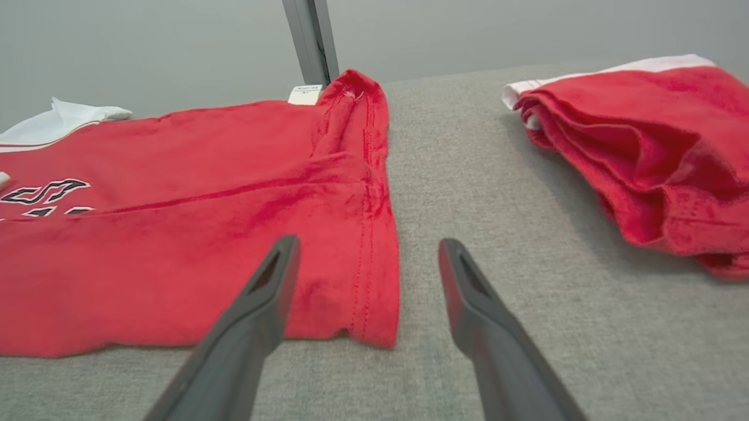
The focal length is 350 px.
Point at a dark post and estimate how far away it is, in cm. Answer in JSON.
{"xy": [306, 23], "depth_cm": 54.5}
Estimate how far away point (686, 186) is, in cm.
13.0
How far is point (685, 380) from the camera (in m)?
0.122
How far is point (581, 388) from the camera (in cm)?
12.3
